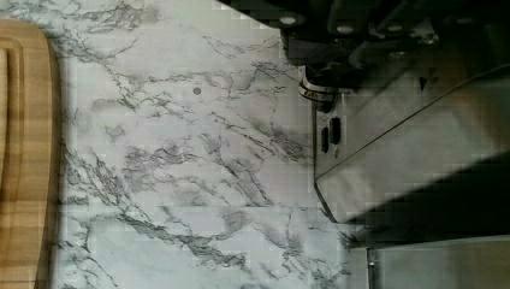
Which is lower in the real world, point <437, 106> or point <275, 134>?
point <275, 134>
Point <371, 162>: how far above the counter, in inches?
3.7 in
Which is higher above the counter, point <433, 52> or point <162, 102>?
point <433, 52>
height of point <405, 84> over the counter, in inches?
5.2 in
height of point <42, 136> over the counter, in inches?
0.7 in
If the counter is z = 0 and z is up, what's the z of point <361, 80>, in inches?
3.8 in
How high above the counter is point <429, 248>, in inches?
4.2 in
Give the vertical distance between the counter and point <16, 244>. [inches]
0.7 in
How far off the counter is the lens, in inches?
10.0 in
